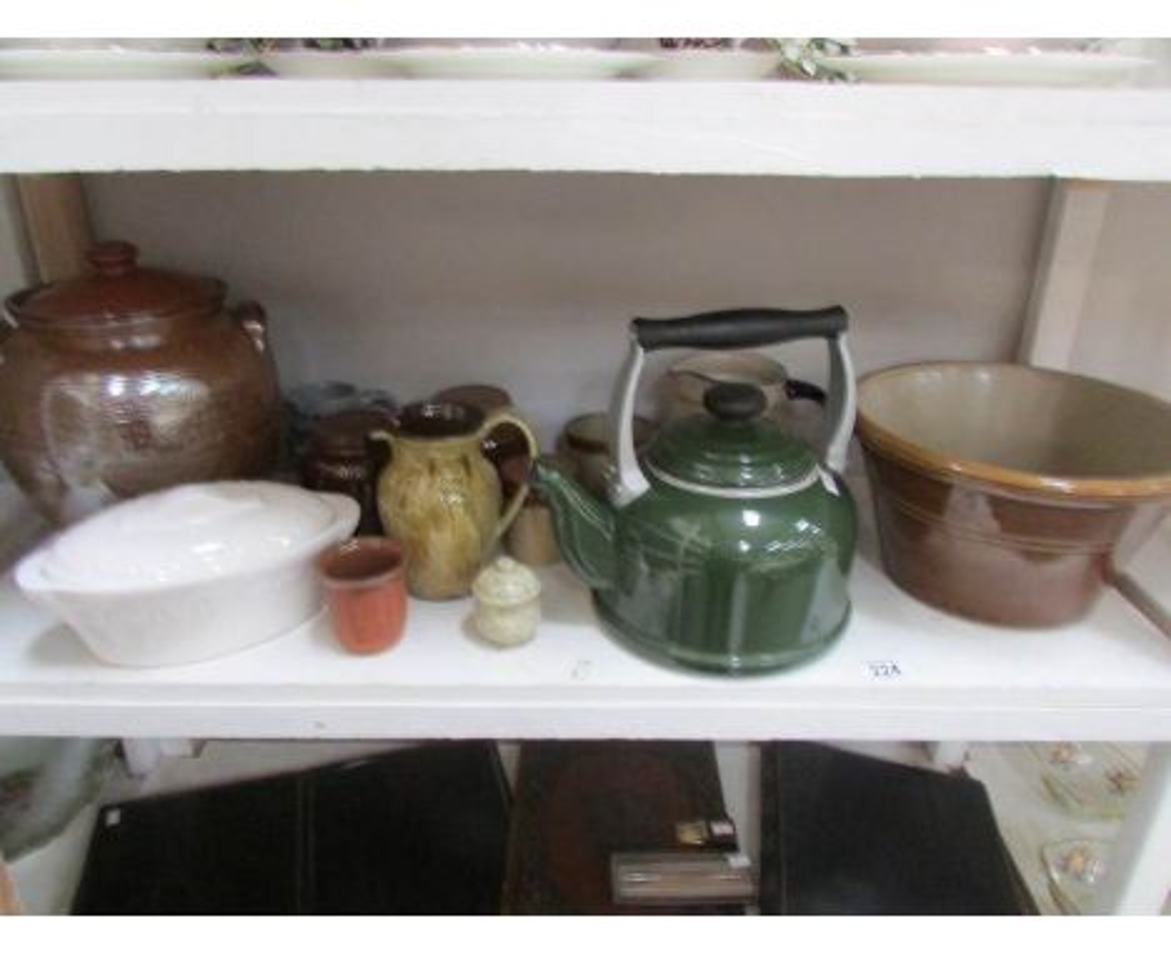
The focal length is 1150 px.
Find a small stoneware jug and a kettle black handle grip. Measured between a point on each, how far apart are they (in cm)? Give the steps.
Small stoneware jug: pixel (444, 494), depth ≈ 87.8 cm
Kettle black handle grip: pixel (739, 329), depth ≈ 82.1 cm
Offset across the image ≈ 24.9 cm
Depth offset = 87.8 − 82.1 = 5.7 cm
Distance = √(offset across the image² + depth offset²) = √(24.9² + 5.7²) = 25.5 cm
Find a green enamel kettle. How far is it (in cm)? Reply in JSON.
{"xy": [719, 511], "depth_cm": 80.6}
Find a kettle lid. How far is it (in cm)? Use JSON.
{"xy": [731, 449], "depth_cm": 82.4}
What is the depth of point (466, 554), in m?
0.902
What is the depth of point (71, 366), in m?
0.858
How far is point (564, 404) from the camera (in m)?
1.153
